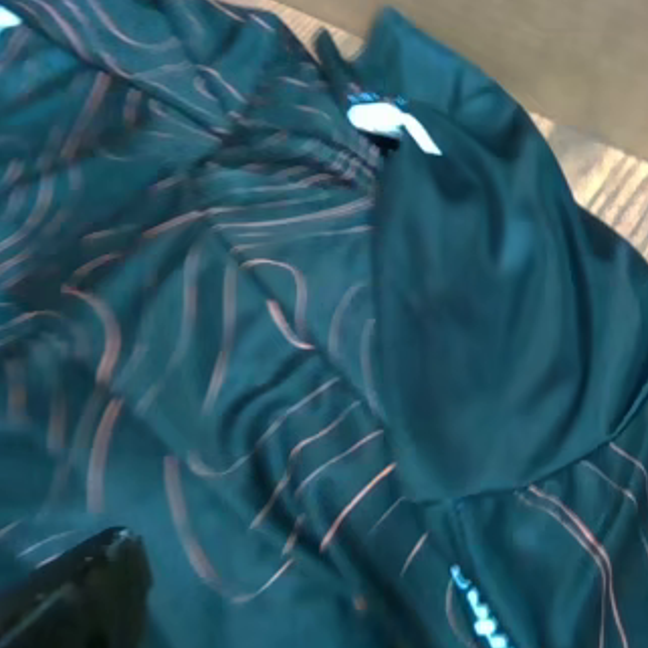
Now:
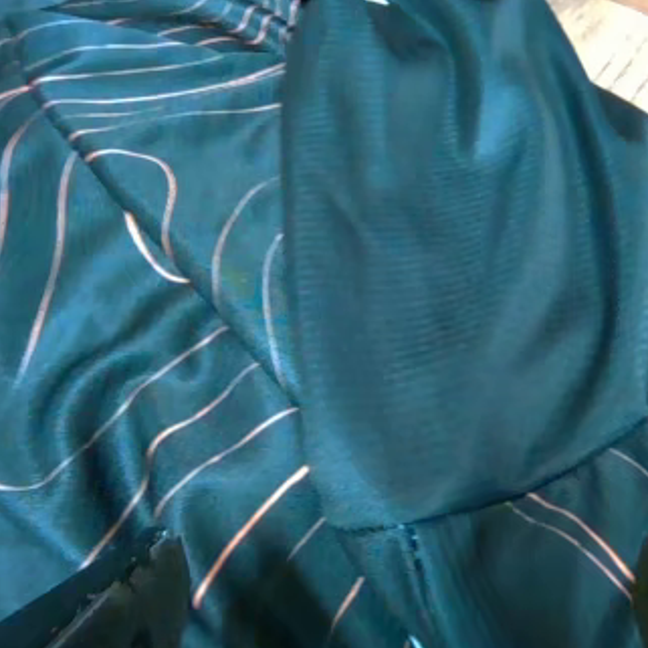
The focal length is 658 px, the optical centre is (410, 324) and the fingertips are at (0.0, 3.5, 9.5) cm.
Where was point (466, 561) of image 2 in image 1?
[490, 524]
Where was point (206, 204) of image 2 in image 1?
[322, 297]
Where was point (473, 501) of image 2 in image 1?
[494, 489]
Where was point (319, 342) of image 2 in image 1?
[399, 389]
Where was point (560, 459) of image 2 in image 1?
[550, 465]
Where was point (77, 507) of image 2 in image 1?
[249, 487]
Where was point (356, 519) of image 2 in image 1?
[423, 497]
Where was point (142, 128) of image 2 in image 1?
[279, 244]
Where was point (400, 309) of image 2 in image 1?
[450, 370]
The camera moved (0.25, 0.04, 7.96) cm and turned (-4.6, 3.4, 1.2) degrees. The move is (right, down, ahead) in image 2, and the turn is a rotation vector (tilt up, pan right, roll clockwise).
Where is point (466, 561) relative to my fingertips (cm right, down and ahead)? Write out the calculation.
Same point in image 1: (490, 524)
Lens distortion: small
Without the rotation = (490, 524) rotated by (4.6, -3.4, -1.2) degrees = (453, 465)
Parallax in y = 465 - 561 = -96 px
Pixels from centre = 465 - 324 = 141 px
Depth = (focal length * move down - pixels from centre * move ahead) / parallax = (658 * 0.04 - 141 * 7.96) / (-96) = (26.32 - 1122.36) / (-96) = -1096.04 / (-96) = 11.4 cm
Right of the camera = (x - centre x) * depth / focal length = (466 - 410) * 11.4 / 658 = 1.0 cm
Down from the camera = (y - centre y) * depth / focal length = (561 - 324) * 11.4 / 658 = 4.1 cm
Offset = (right, down, depth) - fingertips = (1.0, 4.1, 11.4) - (0.0, 3.5, 9.5) = (1.0, 0.6, 1.9) cm
Between the fingers? maybe
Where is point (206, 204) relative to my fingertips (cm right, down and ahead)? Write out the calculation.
Same point in image 1: (322, 297)
Lens distortion: small
Without the rotation = (322, 297) rotated by (4.6, -3.4, -1.2) degrees = (280, 246)
Parallax in x = 280 - 206 = 74 px
Pixels from centre = 280 - 410 = -130 px
Depth = (focal length * move right - pixels from centre * move ahead) / parallax = (658 * 0.25 - (-130) * 7.96) / 74 = (164.5 - (-1034.8)) / 74 = 1199.3 / 74 = 16.2 cm
Right of the camera = (x - centre x) * depth / focal length = (206 - 410) * 16.2 / 658 = -5.0 cm
Down from the camera = (y - centre y) * depth / focal length = (204 - 324) * 16.2 / 658 = -3.0 cm
Offset = (right, down, depth) - fingertips = (-5.0, -3.0, 16.2) - (0.0, 3.5, 9.5) = (-5.0, -6.5, 6.7) cm
Between the fingers? no
